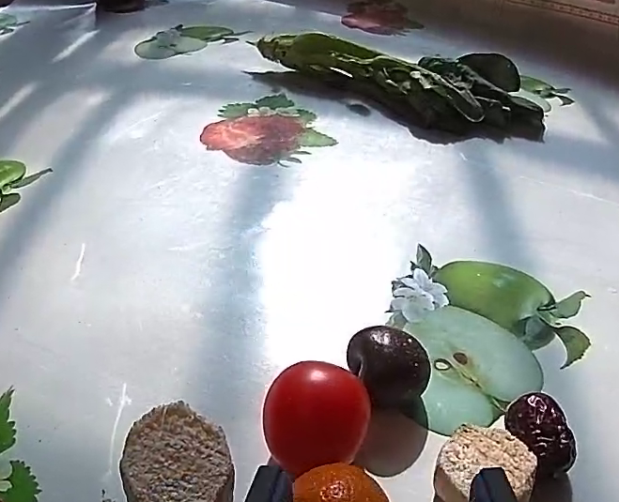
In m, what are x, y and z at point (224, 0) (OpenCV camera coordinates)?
(-0.091, -0.258, 0.550)

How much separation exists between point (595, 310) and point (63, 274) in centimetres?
21.3

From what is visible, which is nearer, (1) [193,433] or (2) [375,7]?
(1) [193,433]

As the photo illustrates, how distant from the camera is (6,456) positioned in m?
0.152

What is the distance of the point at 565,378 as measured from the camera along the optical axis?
7.12 inches

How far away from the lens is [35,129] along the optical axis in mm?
322

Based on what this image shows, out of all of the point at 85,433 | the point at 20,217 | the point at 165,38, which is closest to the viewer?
the point at 85,433

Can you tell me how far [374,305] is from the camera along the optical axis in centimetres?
20.7

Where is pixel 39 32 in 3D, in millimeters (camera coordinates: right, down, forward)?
(-269, -223, 500)

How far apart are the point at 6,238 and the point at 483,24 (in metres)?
0.439

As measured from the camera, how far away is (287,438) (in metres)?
0.142

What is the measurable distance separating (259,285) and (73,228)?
0.094m

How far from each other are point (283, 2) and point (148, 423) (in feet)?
1.625

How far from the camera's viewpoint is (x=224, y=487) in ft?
0.427

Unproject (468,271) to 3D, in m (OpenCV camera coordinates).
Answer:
(0.063, 0.008, 0.224)

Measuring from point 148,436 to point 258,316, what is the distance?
0.240 feet

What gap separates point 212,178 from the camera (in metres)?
0.272

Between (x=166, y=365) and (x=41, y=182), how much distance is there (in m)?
0.147

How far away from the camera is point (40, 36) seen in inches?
19.33

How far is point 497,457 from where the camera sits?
140 millimetres

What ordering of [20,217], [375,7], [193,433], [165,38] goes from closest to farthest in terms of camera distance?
[193,433], [20,217], [165,38], [375,7]

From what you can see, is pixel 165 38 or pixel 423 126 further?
pixel 165 38

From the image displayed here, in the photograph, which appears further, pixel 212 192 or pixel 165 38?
pixel 165 38
